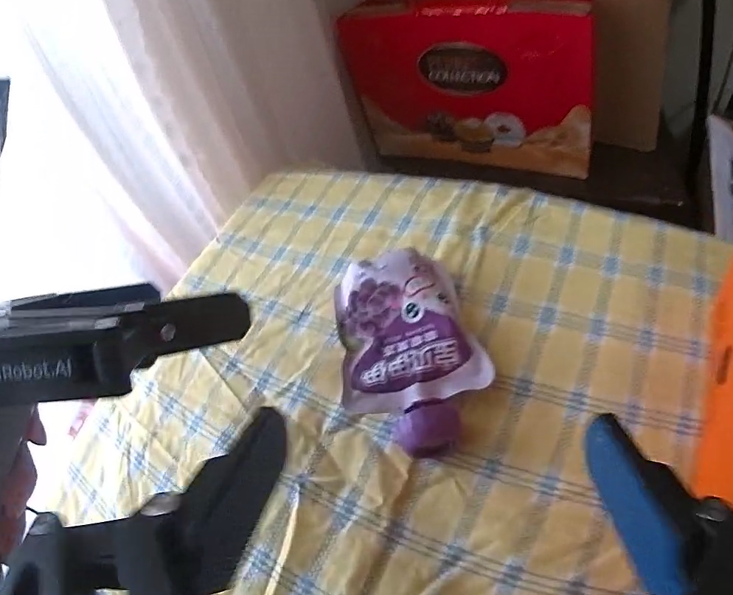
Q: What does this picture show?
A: A robot gripper is over a table with a yellow and blue checked cloth, where a purple and white pouch with a purple cap lies, with a red box and a pale curtain behind.
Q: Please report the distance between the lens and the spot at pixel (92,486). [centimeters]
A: around 26.0 centimetres
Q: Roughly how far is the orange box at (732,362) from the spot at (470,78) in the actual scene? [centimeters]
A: around 47.1 centimetres
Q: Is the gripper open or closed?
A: The gripper is open.
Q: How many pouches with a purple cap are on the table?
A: There is one pouch with a purple cap on the table.
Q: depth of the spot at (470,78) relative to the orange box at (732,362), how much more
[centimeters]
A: around 36.2 centimetres
